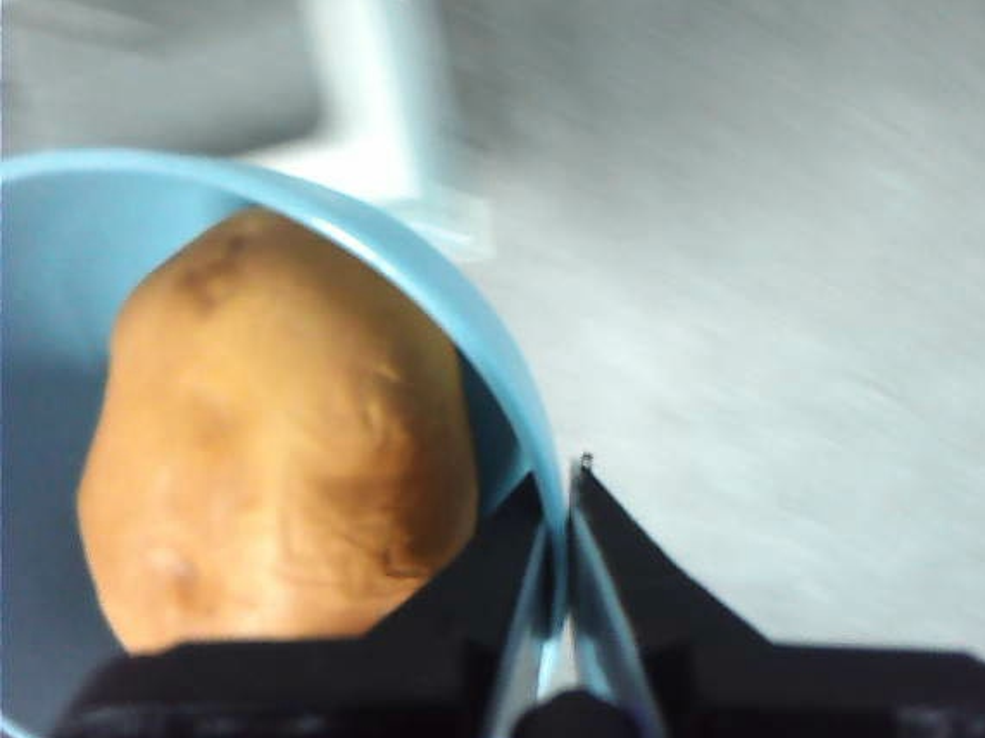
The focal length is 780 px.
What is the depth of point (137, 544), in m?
0.117
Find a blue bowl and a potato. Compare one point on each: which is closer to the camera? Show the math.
Blue bowl: at (97, 216), depth: about 14.0 cm
Potato: at (278, 483), depth: about 11.4 cm
Depths: 11.4 < 14.0
Closer: potato
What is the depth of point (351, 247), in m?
0.107
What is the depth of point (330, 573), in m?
0.113
